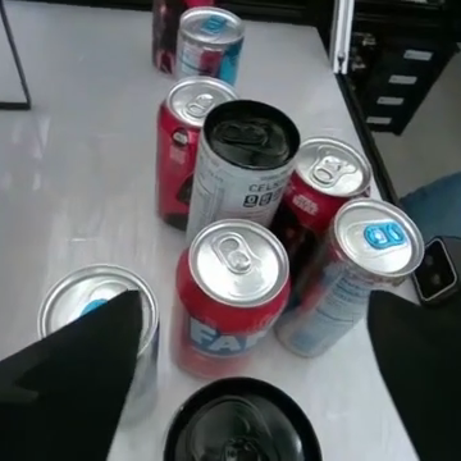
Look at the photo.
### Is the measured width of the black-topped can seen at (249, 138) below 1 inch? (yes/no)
no

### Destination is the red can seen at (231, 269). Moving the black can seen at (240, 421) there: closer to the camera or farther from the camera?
farther

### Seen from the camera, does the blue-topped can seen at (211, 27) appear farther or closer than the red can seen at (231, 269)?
farther

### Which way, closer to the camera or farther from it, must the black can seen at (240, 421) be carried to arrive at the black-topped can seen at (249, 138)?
farther

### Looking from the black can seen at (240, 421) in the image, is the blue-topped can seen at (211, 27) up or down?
up

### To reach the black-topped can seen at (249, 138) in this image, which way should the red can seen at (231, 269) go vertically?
up

